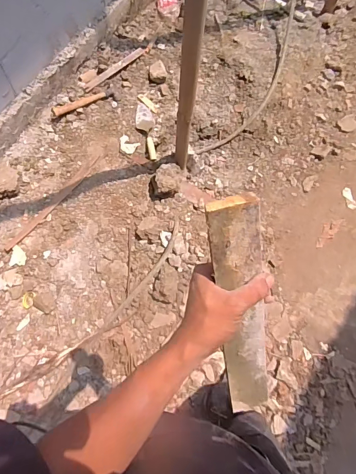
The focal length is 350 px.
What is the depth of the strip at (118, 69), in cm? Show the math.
Endpoints: (85, 89), (144, 49)
Physical span ~ 35.3 cm
Apparent span = sqrt((144 - 85)**2 + (89 - 49)**2) = 71 px
Distance = focal length * physical span / apparent span = 350 * 35.3 / 71 = 174.0 cm
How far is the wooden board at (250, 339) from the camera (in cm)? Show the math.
Endpoints: (231, 196), (243, 410)
Physical span ~ 27.3 cm
Apparent span = sqrt((243 - 231)**2 + (410 - 196)**2) = 214 px
Distance = focal length * physical span / apparent span = 350 * 27.3 / 214 = 44.6 cm
